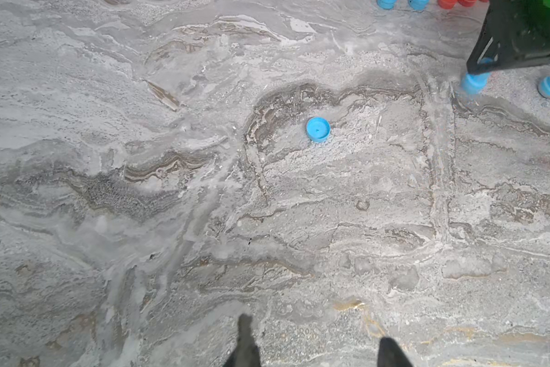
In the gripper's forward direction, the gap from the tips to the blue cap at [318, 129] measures 26.6cm.
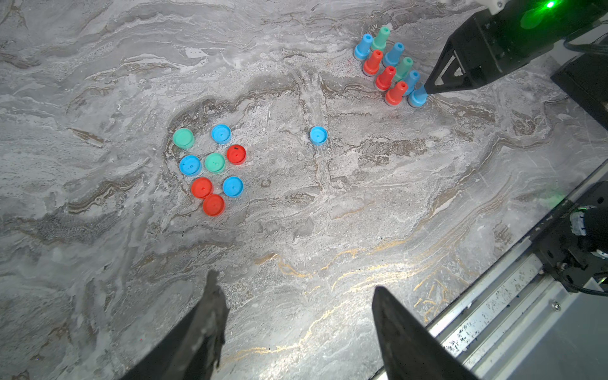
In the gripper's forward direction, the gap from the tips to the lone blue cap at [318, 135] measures 25.3cm.
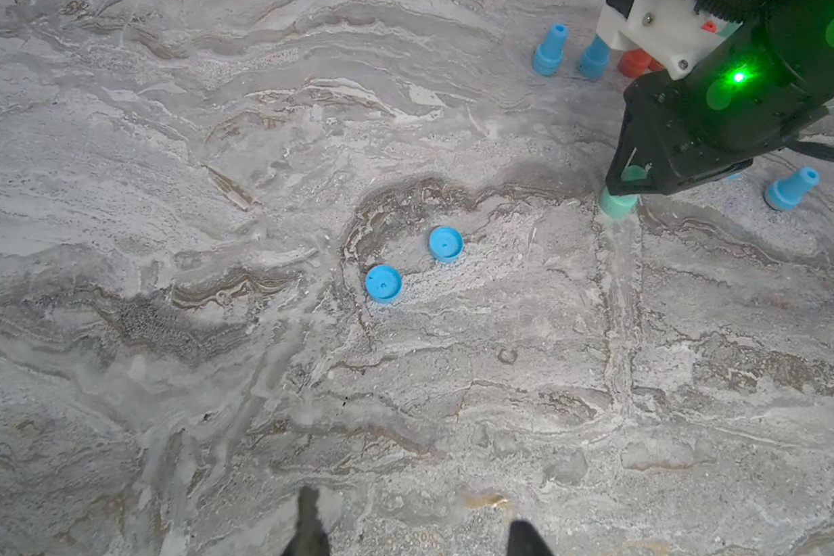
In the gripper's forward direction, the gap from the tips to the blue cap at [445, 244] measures 26.6cm.
